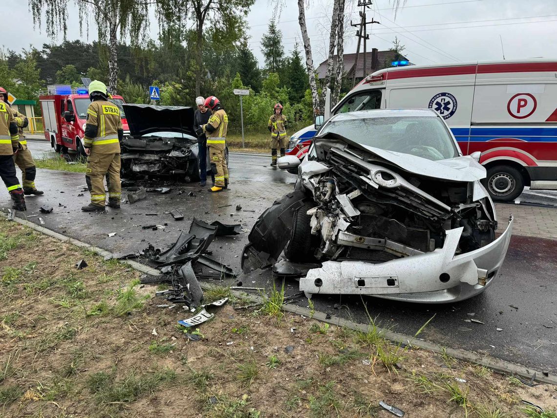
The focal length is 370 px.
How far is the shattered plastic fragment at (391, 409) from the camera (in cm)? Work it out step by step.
Edges: (378, 403), (404, 415)
True span ≈ 15.8 cm
Apparent span = √((404 - 378)² + (415 - 403)²) = 29 px
Distance = focal length · true span / apparent span = 370 · 15.8 / 29 = 201.6 cm
